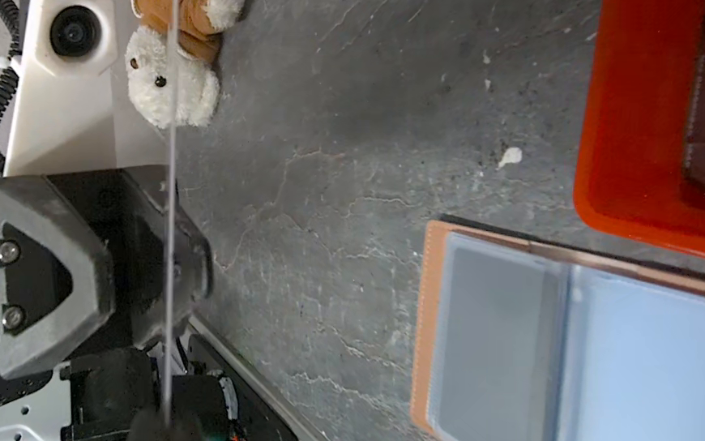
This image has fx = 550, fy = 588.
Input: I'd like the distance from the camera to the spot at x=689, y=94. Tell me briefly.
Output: Depth: 24.3 cm.
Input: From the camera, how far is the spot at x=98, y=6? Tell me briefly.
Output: Roughly 18.9 cm from the viewpoint.
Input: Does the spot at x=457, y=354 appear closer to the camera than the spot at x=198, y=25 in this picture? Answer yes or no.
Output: yes
